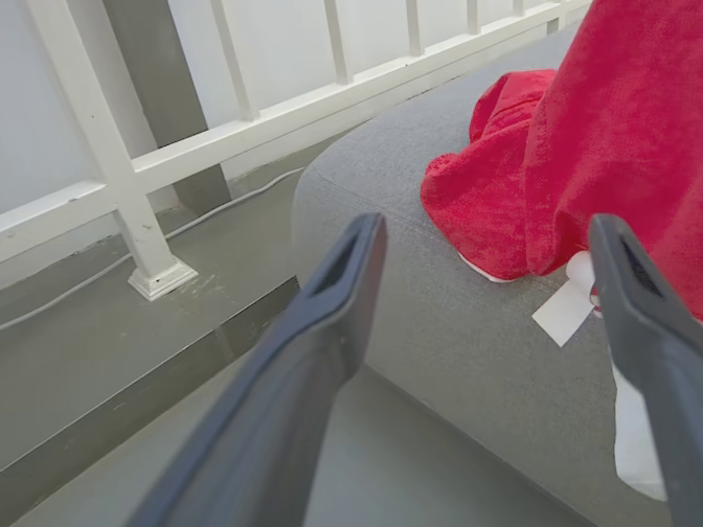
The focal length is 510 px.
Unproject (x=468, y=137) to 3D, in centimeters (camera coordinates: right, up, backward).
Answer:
(12.0, 13.2, -51.3)

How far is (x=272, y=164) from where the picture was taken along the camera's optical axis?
109.6 centimetres

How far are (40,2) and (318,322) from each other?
0.659 meters

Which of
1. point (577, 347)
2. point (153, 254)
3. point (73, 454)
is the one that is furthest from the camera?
point (153, 254)

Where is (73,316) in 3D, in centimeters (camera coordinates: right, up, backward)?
(-37.8, -6.9, -81.1)

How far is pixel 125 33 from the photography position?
84.1 cm

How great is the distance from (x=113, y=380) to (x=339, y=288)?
69.3cm

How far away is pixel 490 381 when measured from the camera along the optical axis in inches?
17.40

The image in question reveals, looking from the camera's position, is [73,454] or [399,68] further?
[399,68]

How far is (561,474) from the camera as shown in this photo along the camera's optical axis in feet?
1.432

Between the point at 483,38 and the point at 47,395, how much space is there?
0.992 m

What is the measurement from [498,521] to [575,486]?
160 mm

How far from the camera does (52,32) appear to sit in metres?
0.602

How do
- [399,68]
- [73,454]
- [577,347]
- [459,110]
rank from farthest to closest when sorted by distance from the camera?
[399,68] > [73,454] > [459,110] > [577,347]

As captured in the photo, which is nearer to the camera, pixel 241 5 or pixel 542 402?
pixel 542 402

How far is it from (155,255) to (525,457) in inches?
22.97

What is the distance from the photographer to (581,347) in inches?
14.36

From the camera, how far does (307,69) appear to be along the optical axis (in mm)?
1122

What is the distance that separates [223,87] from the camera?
98.3 centimetres

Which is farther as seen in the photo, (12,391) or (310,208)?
(12,391)

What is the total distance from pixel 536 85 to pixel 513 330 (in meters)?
0.207

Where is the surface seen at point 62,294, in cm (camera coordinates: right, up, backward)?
(-41.6, -4.1, -85.4)

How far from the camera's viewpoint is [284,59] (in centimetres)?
108.2
